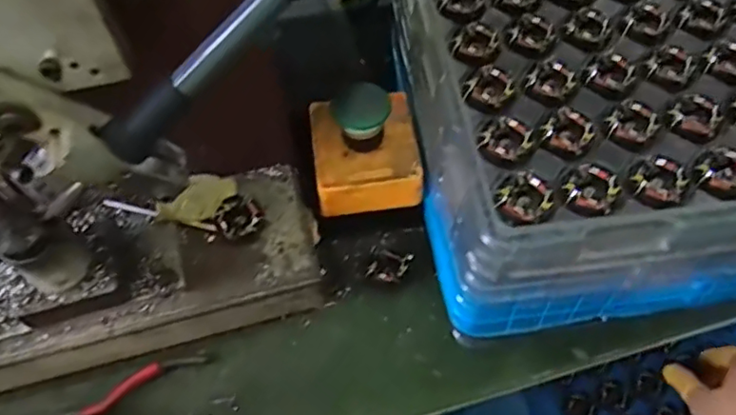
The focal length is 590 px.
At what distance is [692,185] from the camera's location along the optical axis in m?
0.322

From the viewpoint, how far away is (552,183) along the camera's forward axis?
326 mm

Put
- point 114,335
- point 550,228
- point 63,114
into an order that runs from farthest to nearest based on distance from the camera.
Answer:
1. point 114,335
2. point 550,228
3. point 63,114

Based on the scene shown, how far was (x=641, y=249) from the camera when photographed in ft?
1.016

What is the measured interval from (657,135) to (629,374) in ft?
1.247

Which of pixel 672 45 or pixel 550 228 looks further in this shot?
pixel 672 45

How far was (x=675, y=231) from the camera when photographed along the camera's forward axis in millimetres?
302

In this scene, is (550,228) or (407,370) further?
(407,370)

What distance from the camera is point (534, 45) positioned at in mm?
377

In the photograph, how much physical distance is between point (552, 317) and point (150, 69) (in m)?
0.275

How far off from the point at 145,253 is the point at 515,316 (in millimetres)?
235

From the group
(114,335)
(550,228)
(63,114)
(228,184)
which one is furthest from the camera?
(228,184)

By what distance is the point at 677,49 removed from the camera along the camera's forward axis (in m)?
0.372

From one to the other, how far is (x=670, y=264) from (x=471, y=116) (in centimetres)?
14.0

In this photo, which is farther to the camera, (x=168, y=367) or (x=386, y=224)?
(x=386, y=224)

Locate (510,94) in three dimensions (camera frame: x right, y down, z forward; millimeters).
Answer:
(86, -68, 356)

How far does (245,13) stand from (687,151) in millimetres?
254

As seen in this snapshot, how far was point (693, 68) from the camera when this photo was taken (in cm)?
36.4

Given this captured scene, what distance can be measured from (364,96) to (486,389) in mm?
206

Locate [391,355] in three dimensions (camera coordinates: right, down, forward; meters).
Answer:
(0.016, 0.099, 0.396)

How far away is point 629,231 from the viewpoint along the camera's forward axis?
0.302 meters

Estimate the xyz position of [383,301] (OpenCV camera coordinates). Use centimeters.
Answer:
(1.1, 6.5, 41.2)

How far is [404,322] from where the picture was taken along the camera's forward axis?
405 mm
